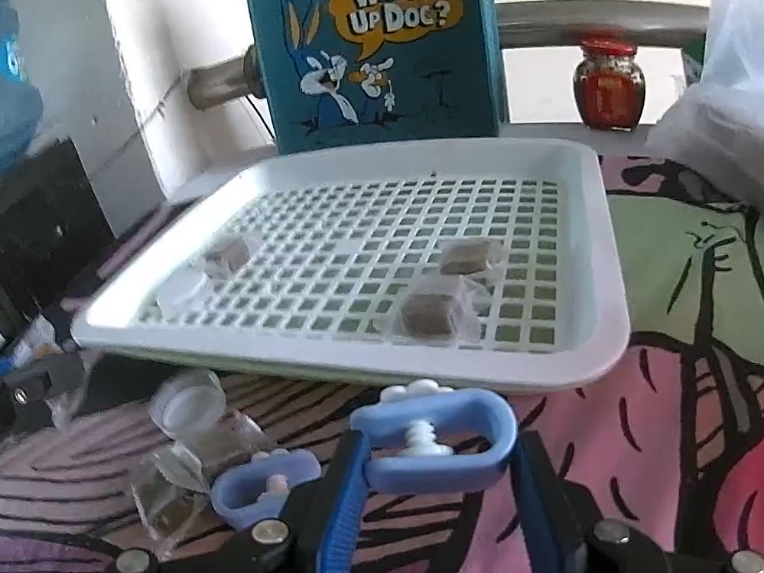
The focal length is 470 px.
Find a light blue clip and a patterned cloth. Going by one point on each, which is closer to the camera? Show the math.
Light blue clip: pixel (423, 468), depth ≈ 10.4 cm
Patterned cloth: pixel (759, 417), depth ≈ 16.1 cm
Depths: 10.4 < 16.1
Closer: light blue clip
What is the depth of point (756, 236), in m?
0.263
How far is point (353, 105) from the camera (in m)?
0.465
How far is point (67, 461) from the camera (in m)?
0.191
